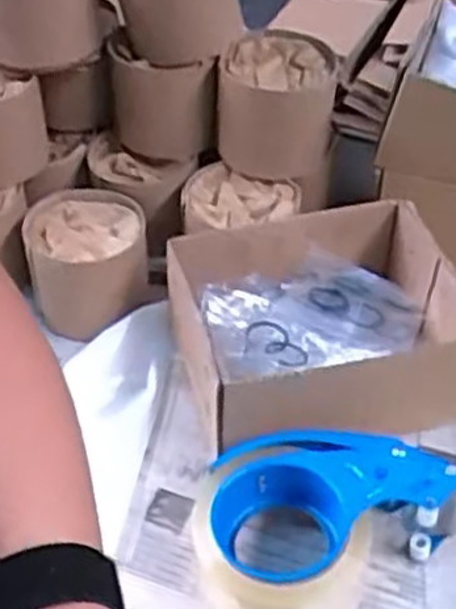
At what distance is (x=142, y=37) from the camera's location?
681mm

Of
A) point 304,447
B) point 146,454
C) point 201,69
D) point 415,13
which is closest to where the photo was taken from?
point 304,447

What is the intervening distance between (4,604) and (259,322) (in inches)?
14.20

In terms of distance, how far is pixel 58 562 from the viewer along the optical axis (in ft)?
0.94

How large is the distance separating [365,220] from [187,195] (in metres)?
0.14

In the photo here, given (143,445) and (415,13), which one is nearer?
(143,445)

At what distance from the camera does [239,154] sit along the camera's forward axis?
28.10 inches

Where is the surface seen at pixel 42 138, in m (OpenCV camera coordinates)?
(-0.156, -0.140, 0.722)

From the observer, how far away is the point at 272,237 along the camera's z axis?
2.092 ft

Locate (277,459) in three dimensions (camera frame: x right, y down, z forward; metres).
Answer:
(0.030, 0.094, 0.537)

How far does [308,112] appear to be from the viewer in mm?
671

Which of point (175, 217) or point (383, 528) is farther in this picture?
point (175, 217)

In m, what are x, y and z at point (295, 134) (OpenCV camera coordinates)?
(0.052, -0.132, 0.681)

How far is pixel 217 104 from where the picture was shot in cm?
69.5

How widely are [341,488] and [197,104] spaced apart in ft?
1.10

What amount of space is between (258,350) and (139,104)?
242mm

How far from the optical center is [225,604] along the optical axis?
1.731 feet

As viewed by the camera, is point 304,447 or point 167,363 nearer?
point 304,447

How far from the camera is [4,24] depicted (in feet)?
2.18

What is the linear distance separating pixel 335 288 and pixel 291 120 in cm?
13.4

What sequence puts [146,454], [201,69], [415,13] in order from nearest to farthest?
[146,454]
[201,69]
[415,13]

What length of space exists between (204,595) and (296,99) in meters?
0.36

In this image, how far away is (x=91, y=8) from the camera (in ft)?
2.12
